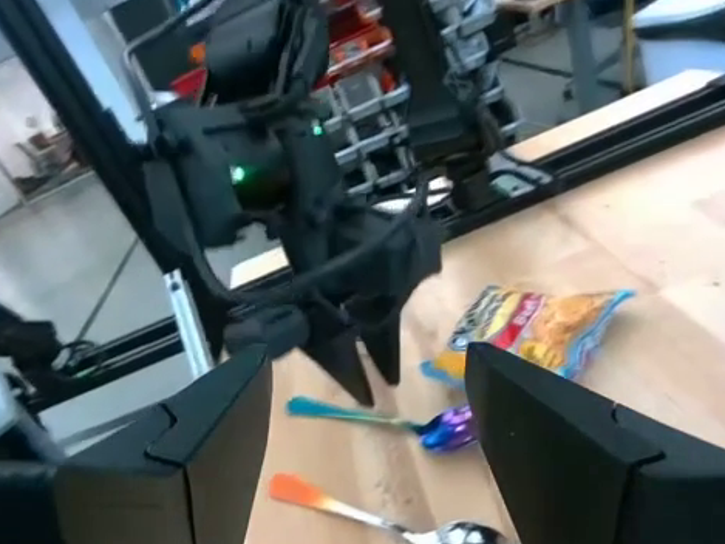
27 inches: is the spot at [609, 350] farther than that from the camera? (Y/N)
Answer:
N
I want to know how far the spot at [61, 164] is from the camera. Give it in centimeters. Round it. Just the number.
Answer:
462
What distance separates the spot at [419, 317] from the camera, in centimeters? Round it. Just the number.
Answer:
52
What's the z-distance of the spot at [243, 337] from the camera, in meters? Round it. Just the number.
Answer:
0.29
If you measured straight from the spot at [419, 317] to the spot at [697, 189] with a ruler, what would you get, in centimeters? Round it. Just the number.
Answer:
30
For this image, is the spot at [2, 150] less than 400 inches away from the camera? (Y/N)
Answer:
Y
